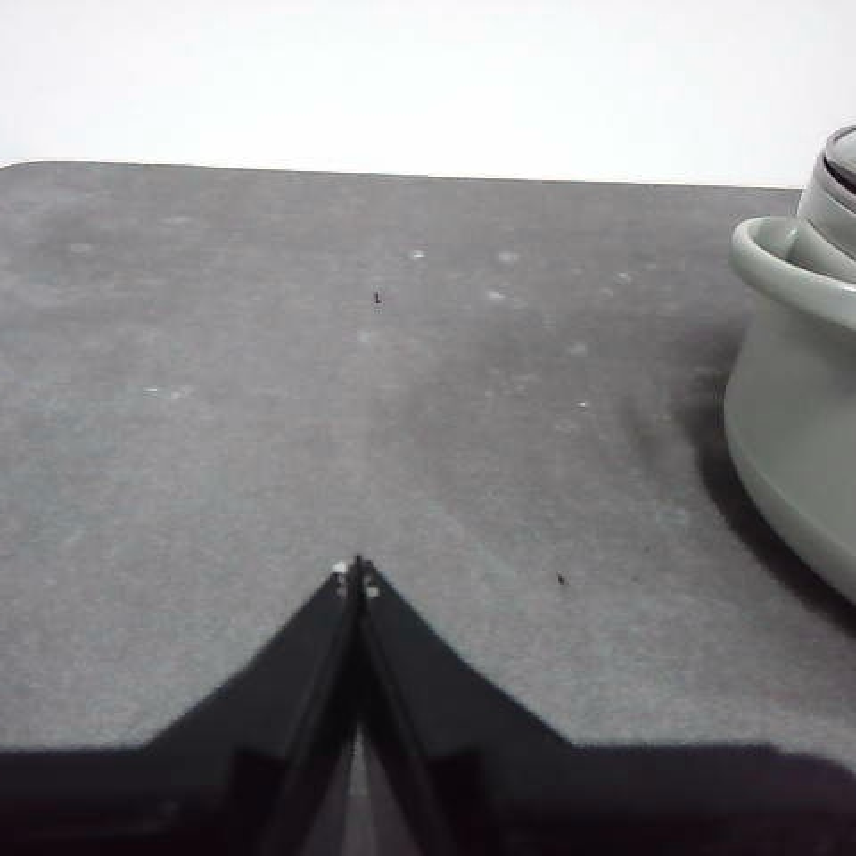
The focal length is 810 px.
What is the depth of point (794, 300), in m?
0.241
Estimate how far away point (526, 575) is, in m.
0.305
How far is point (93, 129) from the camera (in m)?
0.723
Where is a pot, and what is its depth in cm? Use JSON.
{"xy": [824, 411], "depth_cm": 26.6}
